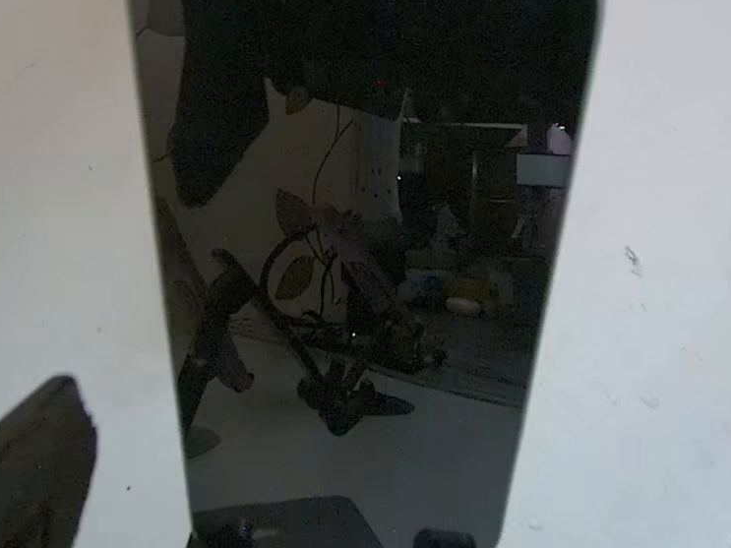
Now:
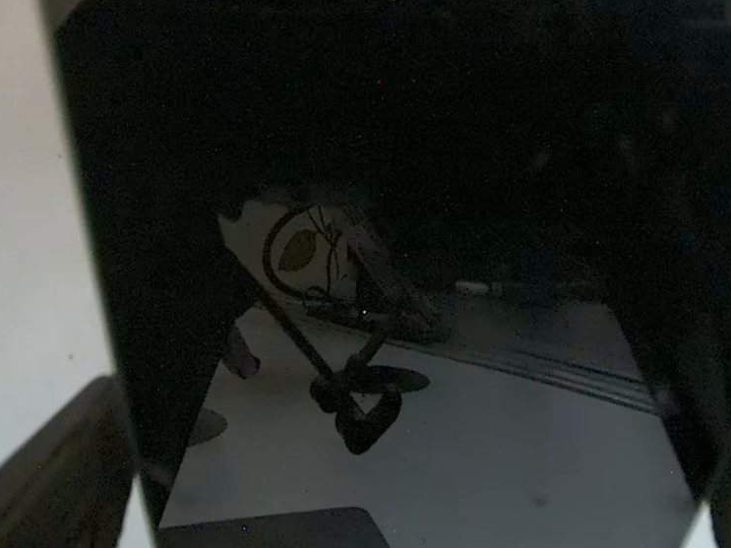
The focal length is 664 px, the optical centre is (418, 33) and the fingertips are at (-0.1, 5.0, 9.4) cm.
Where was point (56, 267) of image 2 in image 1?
[91, 258]
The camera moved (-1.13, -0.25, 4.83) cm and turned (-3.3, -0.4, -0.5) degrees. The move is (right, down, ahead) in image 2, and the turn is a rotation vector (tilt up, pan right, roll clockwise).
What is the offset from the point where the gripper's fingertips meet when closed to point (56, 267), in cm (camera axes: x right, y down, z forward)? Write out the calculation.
In image 1: (91, 258)
Lens distortion: small
With the camera's turn undone = (91, 258) rotated by (3.3, 0.4, 0.5) degrees = (101, 213)
Parallax in y = 213 - 267 = -54 px
Pixels from centre = 213 - 33 = 180 px
Depth = (focal length · move down - pixels from centre · move ahead) / parallax = (664 · (-0.25) - 180 · 4.83) / (-54) = (-166 - 869.4) / (-54) = -1035.4 / (-54) = 19.2 cm
Right of the camera ≈ -10.5 cm
Down from the camera ≈ 6.4 cm
From the fingertips = (right, down, depth) - fingertips = (-10.5, 6.4, 19.2) - (-0.1, 5.0, 9.4) = (-10.4, 1.4, 9.8) cm
Between the fingers? no
